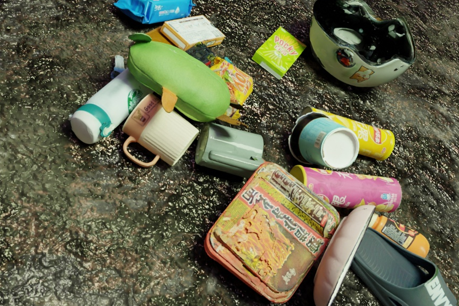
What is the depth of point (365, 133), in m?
1.031
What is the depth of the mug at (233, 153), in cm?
86.6
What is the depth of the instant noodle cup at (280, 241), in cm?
79.4
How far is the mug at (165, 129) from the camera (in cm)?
84.1
